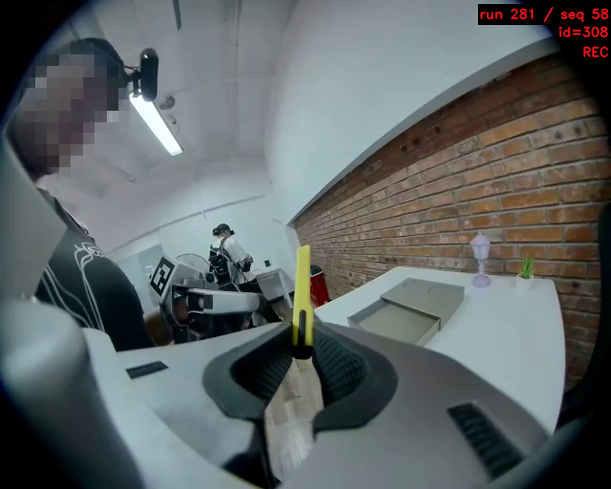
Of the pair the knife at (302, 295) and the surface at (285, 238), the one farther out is the surface at (285, 238).
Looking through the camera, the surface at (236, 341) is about 0.07 metres away.
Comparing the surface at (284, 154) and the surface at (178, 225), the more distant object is the surface at (178, 225).
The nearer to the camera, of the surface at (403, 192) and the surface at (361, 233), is the surface at (403, 192).
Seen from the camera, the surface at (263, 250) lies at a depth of 2.53 metres.
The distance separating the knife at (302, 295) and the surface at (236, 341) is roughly 0.06 metres.
